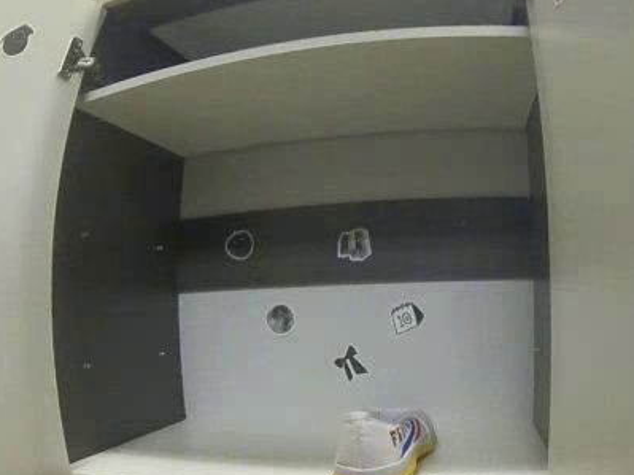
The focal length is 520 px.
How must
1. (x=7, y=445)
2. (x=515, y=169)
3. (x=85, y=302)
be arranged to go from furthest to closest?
1. (x=515, y=169)
2. (x=85, y=302)
3. (x=7, y=445)

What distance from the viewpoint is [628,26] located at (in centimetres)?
15.7

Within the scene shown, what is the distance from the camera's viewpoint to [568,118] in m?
0.271

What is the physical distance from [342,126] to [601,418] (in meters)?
0.536

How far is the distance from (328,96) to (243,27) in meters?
0.190

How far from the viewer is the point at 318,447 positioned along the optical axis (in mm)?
507

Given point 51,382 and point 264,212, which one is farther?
point 264,212

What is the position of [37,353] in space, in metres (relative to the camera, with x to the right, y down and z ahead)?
(-0.273, 0.101, 0.422)

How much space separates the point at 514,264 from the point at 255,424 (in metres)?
0.413

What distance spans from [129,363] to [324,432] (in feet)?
0.861

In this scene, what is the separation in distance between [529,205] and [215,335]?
0.459 metres

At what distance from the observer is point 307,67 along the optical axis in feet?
1.613

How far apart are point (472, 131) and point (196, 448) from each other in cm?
55.8

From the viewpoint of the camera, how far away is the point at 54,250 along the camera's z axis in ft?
1.537

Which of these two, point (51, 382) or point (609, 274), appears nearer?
point (609, 274)

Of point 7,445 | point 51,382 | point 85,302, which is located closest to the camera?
point 7,445

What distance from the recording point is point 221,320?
2.245 feet

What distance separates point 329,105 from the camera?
0.585 m

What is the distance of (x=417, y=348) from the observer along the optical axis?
1.984ft

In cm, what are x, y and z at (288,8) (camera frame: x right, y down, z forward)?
(-5.3, -33.2, 58.1)

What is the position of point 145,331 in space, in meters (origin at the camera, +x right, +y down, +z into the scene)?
(-0.224, 0.122, 0.618)

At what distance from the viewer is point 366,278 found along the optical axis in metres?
0.640

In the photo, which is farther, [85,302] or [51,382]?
[85,302]
